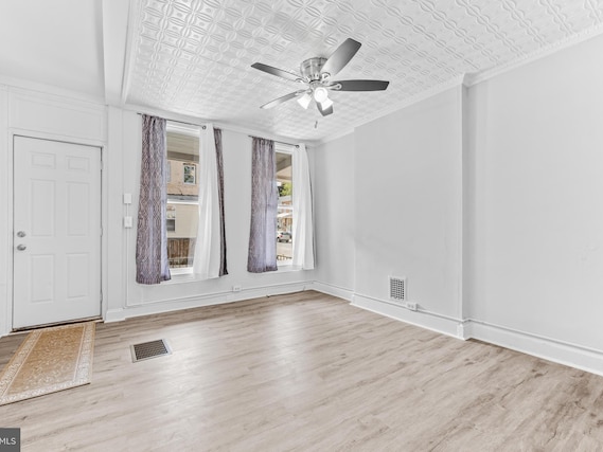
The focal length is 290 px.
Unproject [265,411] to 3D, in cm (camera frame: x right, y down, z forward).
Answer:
(-24, 118, 185)

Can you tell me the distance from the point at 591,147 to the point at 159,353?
162 inches

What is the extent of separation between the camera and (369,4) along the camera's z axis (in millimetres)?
2108

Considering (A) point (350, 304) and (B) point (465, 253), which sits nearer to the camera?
(B) point (465, 253)

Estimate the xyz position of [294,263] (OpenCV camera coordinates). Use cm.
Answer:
(-15, 65, 514)

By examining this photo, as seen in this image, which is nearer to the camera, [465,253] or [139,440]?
[139,440]

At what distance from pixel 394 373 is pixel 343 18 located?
2792mm

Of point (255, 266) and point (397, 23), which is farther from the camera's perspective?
point (255, 266)

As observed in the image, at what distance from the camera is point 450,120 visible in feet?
10.8

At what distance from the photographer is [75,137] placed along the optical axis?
3347 millimetres

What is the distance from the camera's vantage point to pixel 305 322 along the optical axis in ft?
11.8

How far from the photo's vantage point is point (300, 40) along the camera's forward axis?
2.43 m

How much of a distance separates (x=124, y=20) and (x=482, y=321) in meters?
4.22

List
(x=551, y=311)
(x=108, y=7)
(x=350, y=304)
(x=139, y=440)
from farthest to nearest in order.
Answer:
1. (x=350, y=304)
2. (x=551, y=311)
3. (x=108, y=7)
4. (x=139, y=440)

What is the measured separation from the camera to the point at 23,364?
2318 millimetres

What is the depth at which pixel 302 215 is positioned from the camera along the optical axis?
16.9ft

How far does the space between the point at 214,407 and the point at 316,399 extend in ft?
2.22

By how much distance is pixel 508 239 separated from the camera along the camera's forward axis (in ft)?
9.75

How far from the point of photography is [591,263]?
253 cm

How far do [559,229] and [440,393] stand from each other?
1803 millimetres

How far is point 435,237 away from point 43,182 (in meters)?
4.54

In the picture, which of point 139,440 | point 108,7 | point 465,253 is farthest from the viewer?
point 465,253

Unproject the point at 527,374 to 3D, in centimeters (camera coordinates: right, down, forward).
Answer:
(178, 118, 242)
